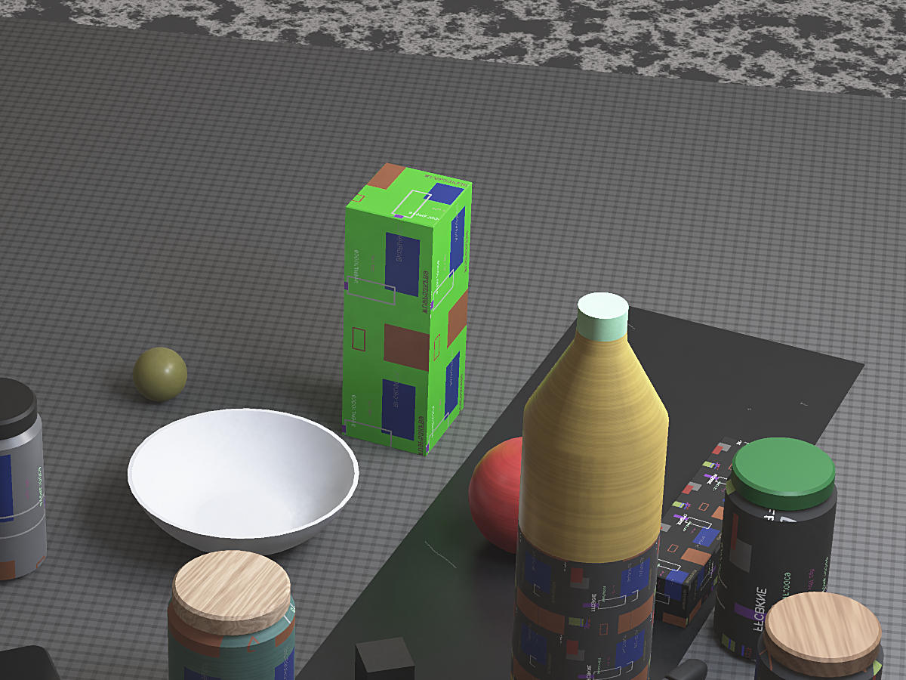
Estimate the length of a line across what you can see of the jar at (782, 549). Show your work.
Real size: about 7.2 cm
Opposite edges: (720, 544), (830, 554)
Apparent size = sqrt((830 - 720)^2 + (554 - 544)^2) = 110 px
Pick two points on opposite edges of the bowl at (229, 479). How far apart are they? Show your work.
Real size: about 15.7 cm
Opposite edges: (127, 474), (355, 487)
Apparent size = sqrt((355 - 127)^2 + (487 - 474)^2) = 228 px
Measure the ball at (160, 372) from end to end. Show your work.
Real size: about 3.9 cm
Opposite edges: (140, 393), (178, 355)
Apparent size = sqrt((178 - 140)^2 + (393 - 355)^2) = 54 px
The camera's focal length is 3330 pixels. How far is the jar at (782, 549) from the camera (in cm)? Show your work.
Distance from the camera = focal length * real size / apparent size = 3330 * 7.2 / 110 = 218.0 cm
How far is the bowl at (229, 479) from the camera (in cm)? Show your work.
Distance from the camera = focal length * real size / apparent size = 3330 * 15.7 / 228 = 229.3 cm
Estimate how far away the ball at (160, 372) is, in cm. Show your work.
Distance from the camera = focal length * real size / apparent size = 3330 * 3.9 / 54 = 240.5 cm
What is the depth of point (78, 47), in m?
2.92
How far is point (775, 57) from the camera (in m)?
4.41
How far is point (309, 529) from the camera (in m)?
2.24
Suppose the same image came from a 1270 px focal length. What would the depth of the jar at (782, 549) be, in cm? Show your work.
Distance from the camera = focal length * real size / apparent size = 1270 * 7.2 / 110 = 83.1 cm
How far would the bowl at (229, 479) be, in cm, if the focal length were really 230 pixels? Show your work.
Distance from the camera = focal length * real size / apparent size = 230 * 15.7 / 228 = 15.8 cm
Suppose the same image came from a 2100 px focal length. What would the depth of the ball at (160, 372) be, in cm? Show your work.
Distance from the camera = focal length * real size / apparent size = 2100 * 3.9 / 54 = 151.7 cm
